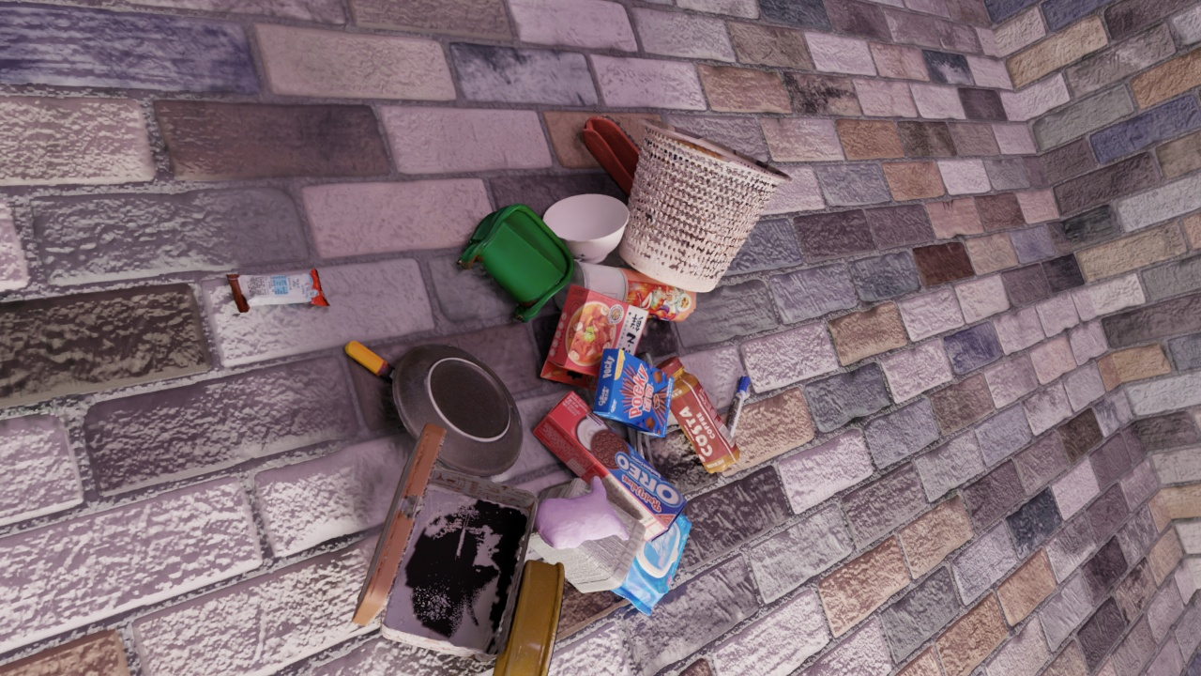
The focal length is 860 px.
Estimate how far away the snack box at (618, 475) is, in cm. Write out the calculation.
Opposite edges: (549, 410), (670, 527)
True size ≈ 21.1 cm
Size in the image = √((670 - 549)² + (527 - 410)²) = 168 px
Depth = focal length × true size / size in the image = 860 × 21.1 / 168 = 108.0 cm
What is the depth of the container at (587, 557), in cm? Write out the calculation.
Opposite edges: (539, 494), (633, 561)
True size ≈ 14.0 cm
Size in the image = √((633 - 539)² + (561 - 494)²) = 115 px
Depth = focal length × true size / size in the image = 860 × 14.0 / 115 = 104.7 cm
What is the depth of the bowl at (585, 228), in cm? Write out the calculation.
Opposite edges: (542, 220), (628, 220)
True size ≈ 11.8 cm
Size in the image = 628 - 542 = 86 px
Depth = focal length × true size / size in the image = 860 × 11.8 / 86 = 118.0 cm
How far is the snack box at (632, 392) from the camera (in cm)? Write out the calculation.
Opposite edges: (604, 349), (663, 437)
True size ≈ 13.9 cm
Size in the image = √((663 - 604)² + (437 - 349)²) = 106 px
Depth = focal length × true size / size in the image = 860 × 13.9 / 106 = 112.8 cm
